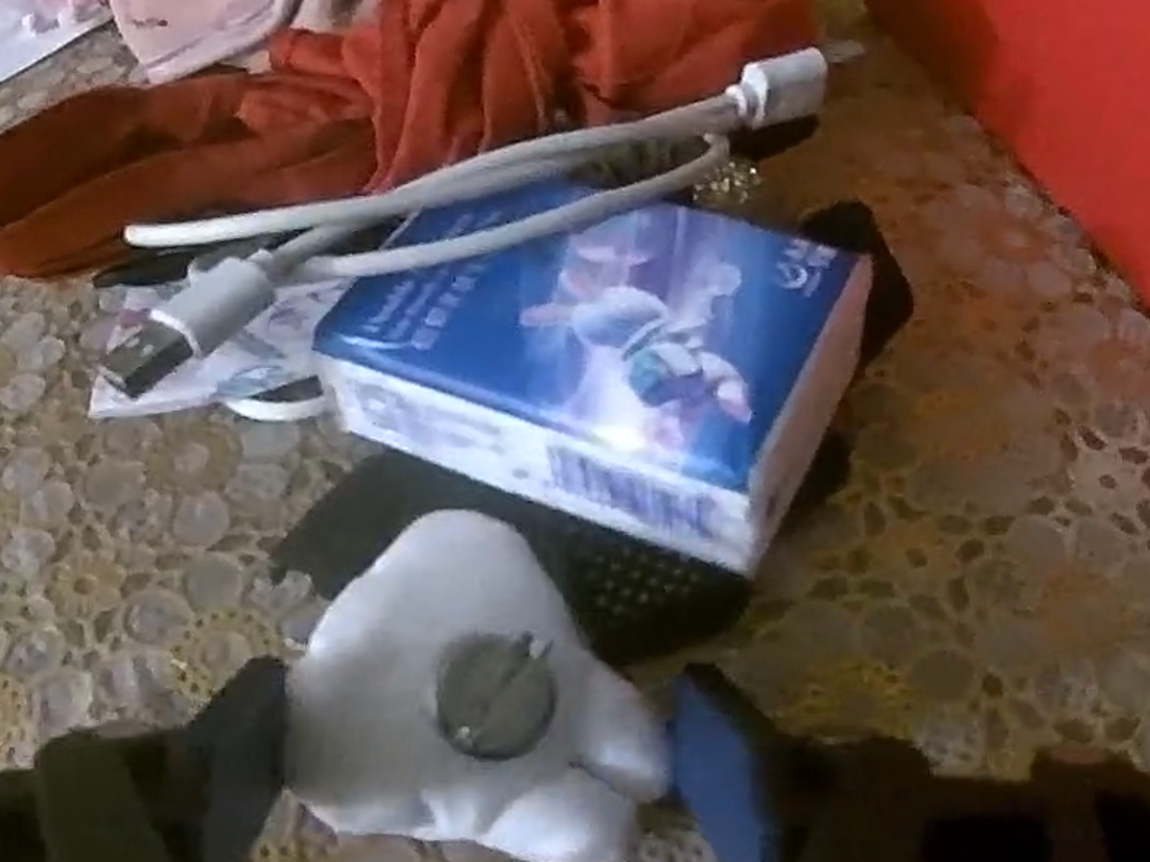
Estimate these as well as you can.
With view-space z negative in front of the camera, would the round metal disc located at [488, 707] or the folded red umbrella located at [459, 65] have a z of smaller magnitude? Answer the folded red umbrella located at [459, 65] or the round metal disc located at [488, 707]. The round metal disc.
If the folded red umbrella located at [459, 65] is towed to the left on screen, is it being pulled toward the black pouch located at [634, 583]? No.
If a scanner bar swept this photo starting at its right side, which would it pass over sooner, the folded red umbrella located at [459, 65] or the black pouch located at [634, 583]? The black pouch.
